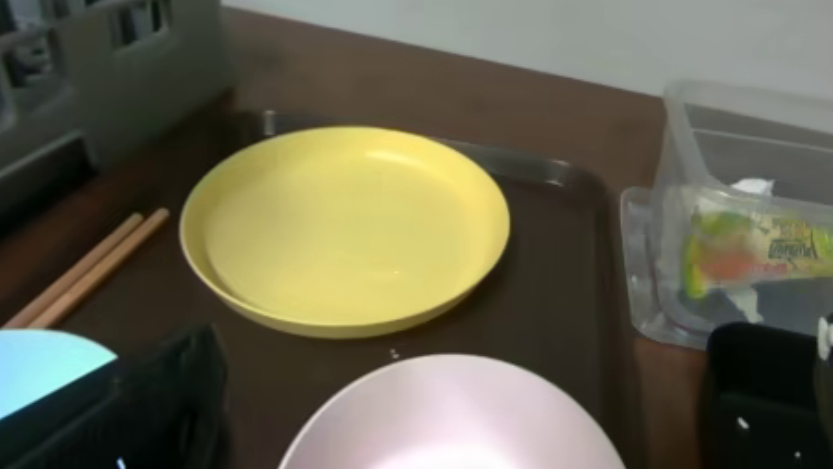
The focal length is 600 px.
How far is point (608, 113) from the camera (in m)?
0.56
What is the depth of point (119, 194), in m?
0.36
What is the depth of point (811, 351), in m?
0.28
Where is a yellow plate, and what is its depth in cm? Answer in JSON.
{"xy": [348, 218], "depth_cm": 37.2}
